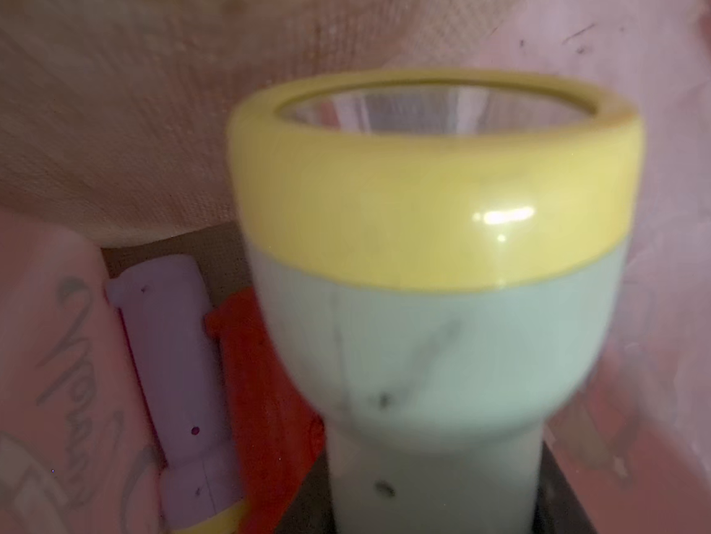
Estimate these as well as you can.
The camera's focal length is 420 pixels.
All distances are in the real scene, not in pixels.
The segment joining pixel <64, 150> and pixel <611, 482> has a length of 20.8cm.
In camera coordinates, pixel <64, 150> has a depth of 10.7cm.
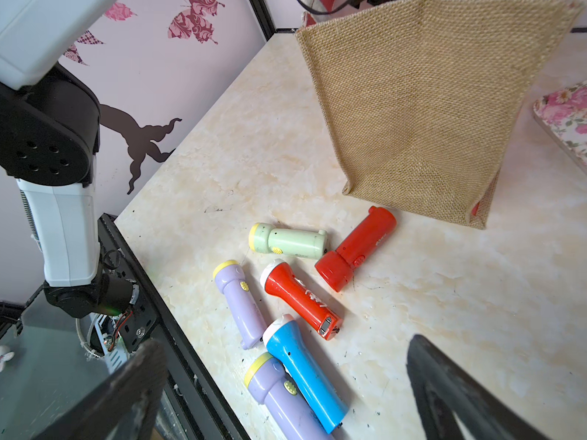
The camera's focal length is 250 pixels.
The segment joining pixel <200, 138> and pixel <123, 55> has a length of 23.9cm.
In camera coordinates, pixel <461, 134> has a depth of 23.7cm.
